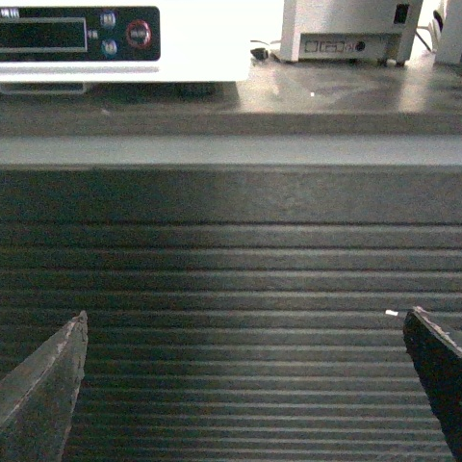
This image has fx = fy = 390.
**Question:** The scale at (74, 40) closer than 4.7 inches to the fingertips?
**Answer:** nope

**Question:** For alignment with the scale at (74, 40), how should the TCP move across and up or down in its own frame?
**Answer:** 4.5 inches to the left; 2.1 inches up

